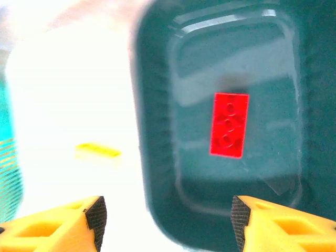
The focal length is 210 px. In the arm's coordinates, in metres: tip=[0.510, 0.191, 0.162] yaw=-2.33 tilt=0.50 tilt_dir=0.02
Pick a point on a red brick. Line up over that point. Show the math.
Red brick: pixel (228, 126)
Going straight down, the gripper lands at: (214, 148)
Error right in the picture ~ 0.015 m
Error up in the picture ~ 0.026 m
Picture right, in the arm's axes = (cos(yaw), sin(yaw)) = (cos(-2.33), sin(-2.33)) = (-0.688, -0.725)
Picture up, in the arm's axes = (-sin(yaw), cos(yaw)) = (0.725, -0.688)
Move = error right * picture right + error up * picture up = 0.015 * (-0.688, -0.725) + 0.026 * (0.725, -0.688) = (0.009, -0.029) m
Goal = tip + move = (0.510, 0.191) + (0.009, -0.029) = (0.519, 0.162) m
Length of the move = sqrt(0.009**2 + (-0.029)**2) = 0.030 m
Lined up to begin with (within 0.02 m)? 0.030 >= 0.02, so no
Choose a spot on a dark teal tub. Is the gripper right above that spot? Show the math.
Dark teal tub: pixel (158, 105)
Going straight down, the gripper lands at: (214, 148)
Error right in the picture ~ -0.061 m
Error up in the picture ~ 0.047 m
Picture right, in the arm's axes = (cos(yaw), sin(yaw)) = (cos(-2.33), sin(-2.33)) = (-0.688, -0.725)
Picture up, in the arm's axes = (-sin(yaw), cos(yaw)) = (0.725, -0.688)
Move = error right * picture right + error up * picture up = -0.061 * (-0.688, -0.725) + 0.047 * (0.725, -0.688) = (0.076, 0.012) m
Goal = tip + move = (0.510, 0.191) + (0.076, 0.012) = (0.586, 0.203) m
Length of the move = sqrt(0.076**2 + 0.012**2) = 0.077 m
Lined up (within 0.02 m)? 0.077 >= 0.02, so no
